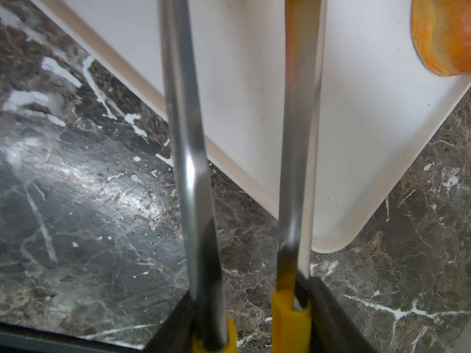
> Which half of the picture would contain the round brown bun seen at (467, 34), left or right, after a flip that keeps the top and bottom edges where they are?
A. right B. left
B
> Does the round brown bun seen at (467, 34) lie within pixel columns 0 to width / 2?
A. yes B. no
B
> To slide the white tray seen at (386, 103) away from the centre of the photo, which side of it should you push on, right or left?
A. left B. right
A
